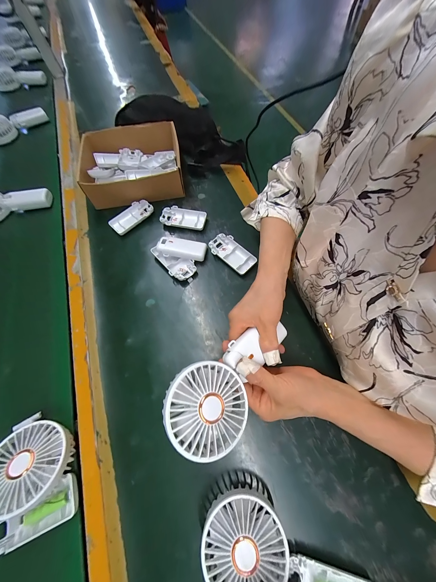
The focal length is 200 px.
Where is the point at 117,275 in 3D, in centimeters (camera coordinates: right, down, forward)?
(-19.4, -2.9, 38.9)

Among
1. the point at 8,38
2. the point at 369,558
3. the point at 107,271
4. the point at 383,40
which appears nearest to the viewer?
the point at 383,40

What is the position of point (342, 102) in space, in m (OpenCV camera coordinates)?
(0.123, -0.187, 0.199)

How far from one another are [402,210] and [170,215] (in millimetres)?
389

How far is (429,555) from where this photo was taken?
0.729 feet

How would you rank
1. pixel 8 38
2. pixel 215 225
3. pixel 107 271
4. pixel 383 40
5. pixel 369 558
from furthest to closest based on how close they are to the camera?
pixel 8 38 > pixel 215 225 > pixel 107 271 > pixel 369 558 > pixel 383 40

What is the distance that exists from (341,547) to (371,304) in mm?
283

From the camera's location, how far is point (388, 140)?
0.172 meters

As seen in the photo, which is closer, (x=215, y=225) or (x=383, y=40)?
(x=383, y=40)

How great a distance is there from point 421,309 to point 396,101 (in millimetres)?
171

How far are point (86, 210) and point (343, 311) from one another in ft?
1.815

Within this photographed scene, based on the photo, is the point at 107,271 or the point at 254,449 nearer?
the point at 254,449

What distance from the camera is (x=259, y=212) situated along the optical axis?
1.126ft

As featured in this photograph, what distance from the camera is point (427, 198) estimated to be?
15.8cm

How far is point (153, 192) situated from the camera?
1.464ft

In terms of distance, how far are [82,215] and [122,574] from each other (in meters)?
0.575

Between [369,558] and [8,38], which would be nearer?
[369,558]

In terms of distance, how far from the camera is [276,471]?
10.09 inches

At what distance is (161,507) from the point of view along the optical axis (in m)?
0.249

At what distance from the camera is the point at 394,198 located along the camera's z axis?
178mm

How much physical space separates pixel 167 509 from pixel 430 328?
0.347 metres

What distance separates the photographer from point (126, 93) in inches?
28.49

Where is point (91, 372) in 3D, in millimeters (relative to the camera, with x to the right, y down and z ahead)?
(-195, 125, 309)
